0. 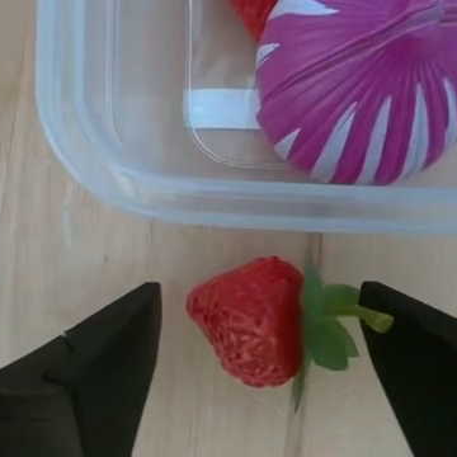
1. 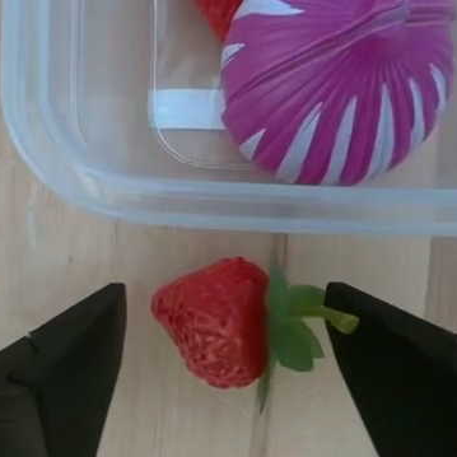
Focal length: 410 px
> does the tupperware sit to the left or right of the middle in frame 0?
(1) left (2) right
1
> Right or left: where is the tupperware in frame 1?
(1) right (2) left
2
